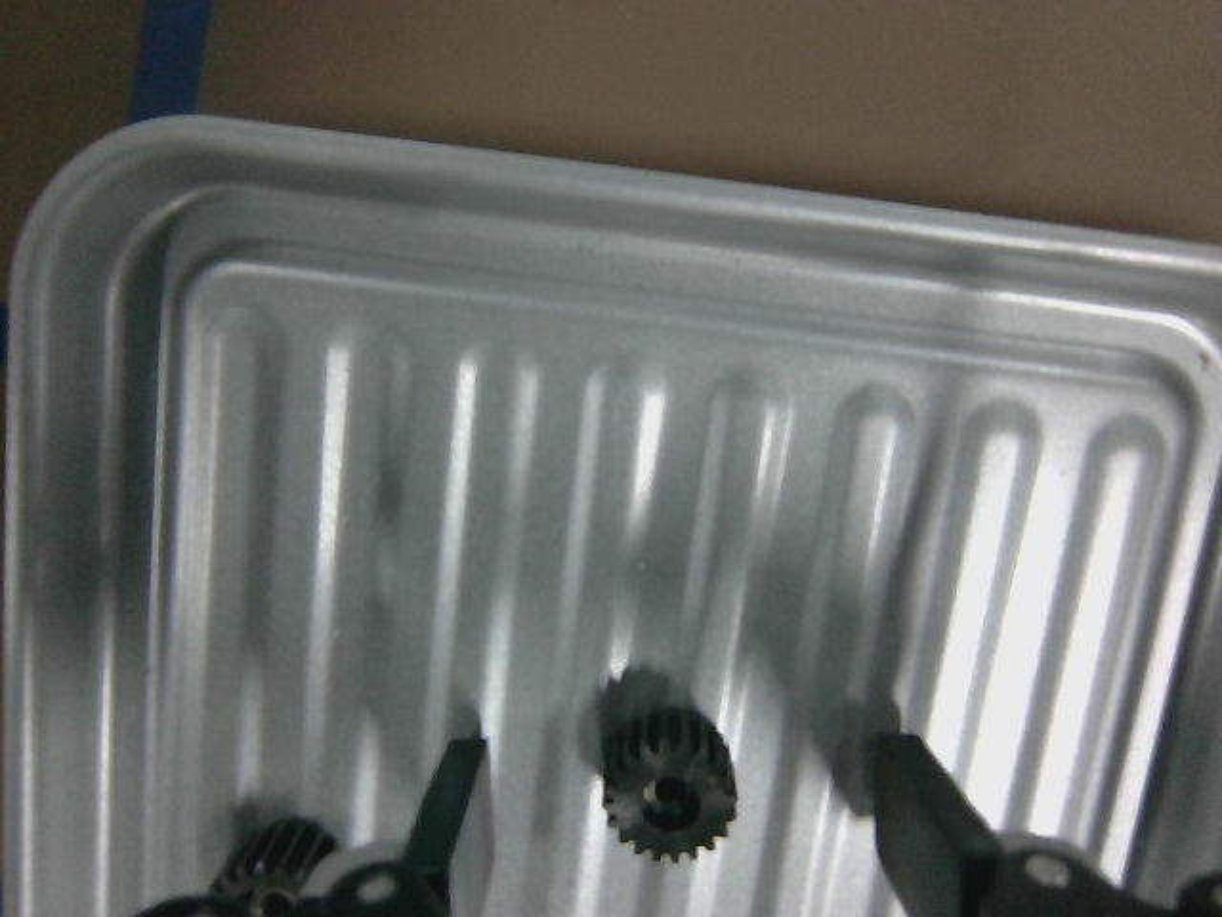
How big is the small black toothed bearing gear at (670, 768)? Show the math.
True size ≈ 2.3 cm
Edge pixels: (670, 707), (670, 856)
Size in the image = 856 - 707 = 149 px
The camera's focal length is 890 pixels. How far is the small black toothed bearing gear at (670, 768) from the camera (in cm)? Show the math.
Depth = focal length · true size / size in the image = 890 · 2.3 / 149 = 13.7 cm
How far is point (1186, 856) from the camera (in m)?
0.154
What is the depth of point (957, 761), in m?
0.153
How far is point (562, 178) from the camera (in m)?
0.127
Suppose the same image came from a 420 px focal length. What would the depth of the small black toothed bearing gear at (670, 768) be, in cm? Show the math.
Depth = focal length · true size / size in the image = 420 · 2.3 / 149 = 6.5 cm
